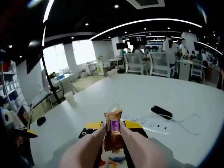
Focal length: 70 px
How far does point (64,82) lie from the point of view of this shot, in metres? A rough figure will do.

1.82 metres

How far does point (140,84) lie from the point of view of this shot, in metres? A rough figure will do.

0.59 metres

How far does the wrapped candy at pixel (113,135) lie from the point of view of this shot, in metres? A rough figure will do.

0.10 metres

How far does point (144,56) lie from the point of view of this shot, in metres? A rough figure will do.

1.65 metres

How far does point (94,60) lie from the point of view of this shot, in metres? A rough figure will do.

5.20 metres

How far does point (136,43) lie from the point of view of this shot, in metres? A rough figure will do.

2.10 metres

